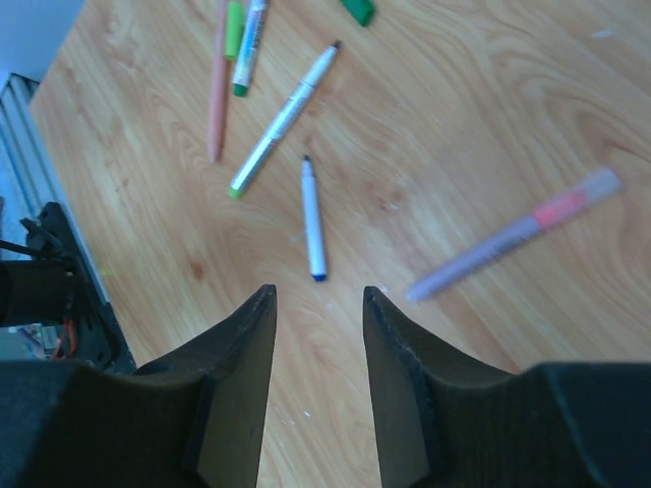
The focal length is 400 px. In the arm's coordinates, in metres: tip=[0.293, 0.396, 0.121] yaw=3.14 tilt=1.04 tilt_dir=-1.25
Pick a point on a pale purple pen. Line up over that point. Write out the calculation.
Pale purple pen: at (597, 187)
Going straight down, the gripper lands at: (395, 288)
Offset right in the picture ≈ 0.104 m
Offset up in the picture ≈ 0.048 m
Picture right, in the arm's axes = (cos(yaw), sin(yaw)) = (cos(3.14), sin(3.14)) = (-1.000, 0.002)
Picture up, in the arm's axes = (-sin(yaw), cos(yaw)) = (-0.002, -1.000)
Move = offset right × picture right + offset up × picture up = 0.104 × (-1.000, 0.002) + 0.048 × (-0.002, -1.000) = (-0.104, -0.048) m
New position = tip + move = (0.293, 0.396) + (-0.104, -0.048) = (0.189, 0.348) m
Length of the move = √((-0.104)² + (-0.048)²) = 0.115 m
Lined up already (within 0.02 m)? 0.115 ≥ 0.02, so no
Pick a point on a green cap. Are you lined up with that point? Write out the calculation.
Green cap: at (231, 33)
Going straight down, the gripper lands at: (395, 288)
Offset right in the picture ≈ -0.123 m
Offset up in the picture ≈ 0.195 m
Picture right, in the arm's axes = (cos(yaw), sin(yaw)) = (cos(3.14), sin(3.14)) = (-1.000, 0.002)
Picture up, in the arm's axes = (-sin(yaw), cos(yaw)) = (-0.002, -1.000)
Move = offset right × picture right + offset up × picture up = -0.123 × (-1.000, 0.002) + 0.195 × (-0.002, -1.000) = (0.123, -0.195) m
New position = tip + move = (0.293, 0.396) + (0.123, -0.195) = (0.416, 0.201) m
Length of the move = √(0.123² + (-0.195)²) = 0.231 m
Lined up (within 0.02 m)? 0.231 ≥ 0.02, so no
